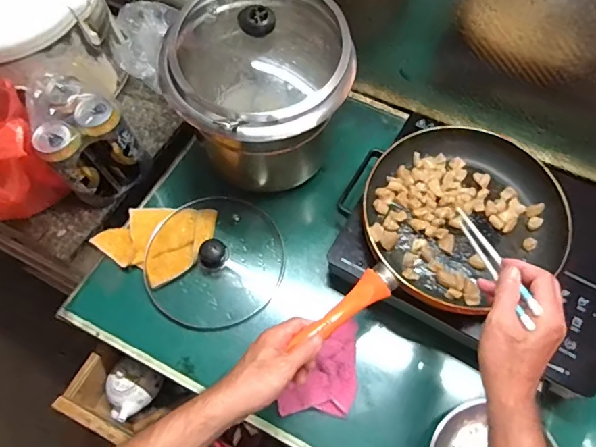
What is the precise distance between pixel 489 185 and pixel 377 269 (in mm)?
247

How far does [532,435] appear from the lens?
0.403m

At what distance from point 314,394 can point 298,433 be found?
73 millimetres

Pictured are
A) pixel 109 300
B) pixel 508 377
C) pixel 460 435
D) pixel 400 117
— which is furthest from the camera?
pixel 400 117

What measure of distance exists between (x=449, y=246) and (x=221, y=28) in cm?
46.1

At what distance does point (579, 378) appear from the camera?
0.599m

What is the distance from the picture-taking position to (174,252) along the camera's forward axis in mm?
751

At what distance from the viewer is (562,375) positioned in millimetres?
602

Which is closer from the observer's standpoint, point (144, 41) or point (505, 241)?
point (505, 241)

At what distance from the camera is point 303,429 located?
2.232 ft

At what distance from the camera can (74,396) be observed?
29.38 inches

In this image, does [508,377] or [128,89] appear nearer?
[508,377]

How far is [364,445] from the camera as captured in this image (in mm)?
664

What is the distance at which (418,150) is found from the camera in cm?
73.6

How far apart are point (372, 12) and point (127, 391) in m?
0.773

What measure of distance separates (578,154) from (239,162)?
579mm

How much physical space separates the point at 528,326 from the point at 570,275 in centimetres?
29.9

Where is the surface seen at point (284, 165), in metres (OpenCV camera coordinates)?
(-0.021, -0.096, 0.770)

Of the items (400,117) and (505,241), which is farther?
(400,117)

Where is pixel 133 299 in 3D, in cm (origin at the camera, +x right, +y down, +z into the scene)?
(-24.6, 11.4, 73.0)

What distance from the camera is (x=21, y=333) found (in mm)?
1670

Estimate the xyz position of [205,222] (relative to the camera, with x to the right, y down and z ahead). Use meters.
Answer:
(-0.149, -0.002, 0.774)

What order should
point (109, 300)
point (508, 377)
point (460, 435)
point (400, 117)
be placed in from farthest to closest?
point (400, 117), point (109, 300), point (460, 435), point (508, 377)
